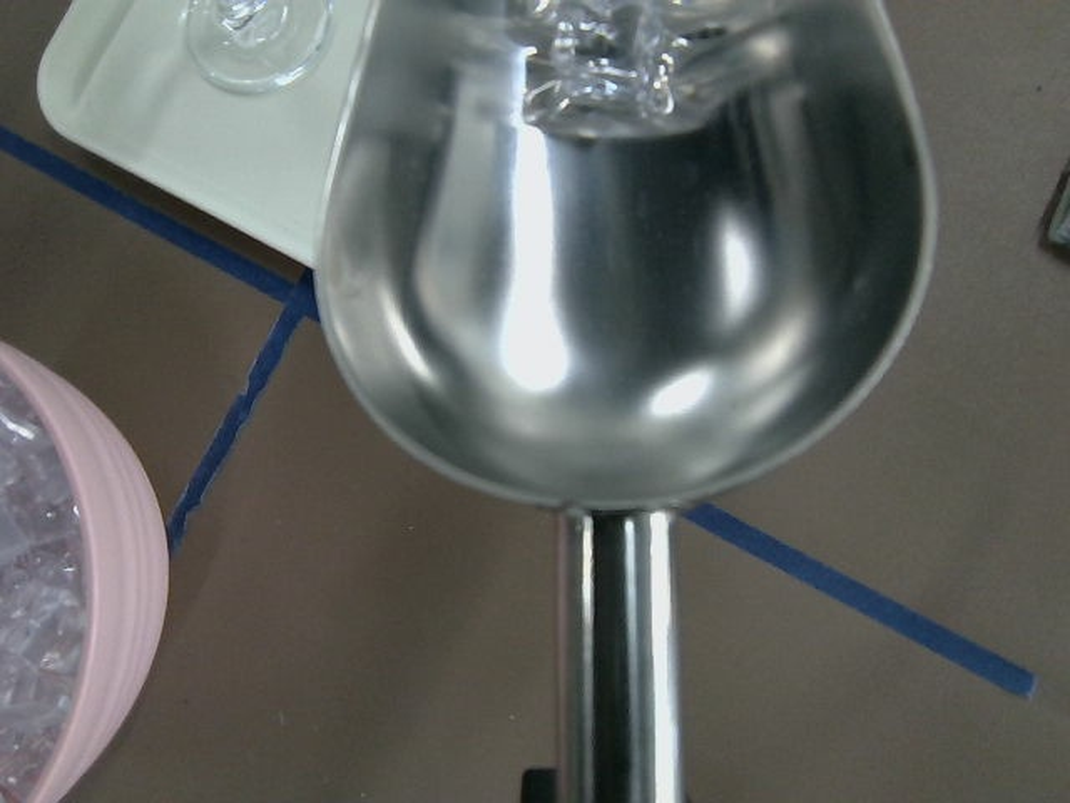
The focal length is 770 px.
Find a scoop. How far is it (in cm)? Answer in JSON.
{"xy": [604, 327], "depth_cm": 17.4}
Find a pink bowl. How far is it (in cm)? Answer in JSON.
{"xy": [124, 542], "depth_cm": 24.5}
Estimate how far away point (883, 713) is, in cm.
28.7
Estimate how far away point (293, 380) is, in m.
0.329
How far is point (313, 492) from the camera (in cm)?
32.4
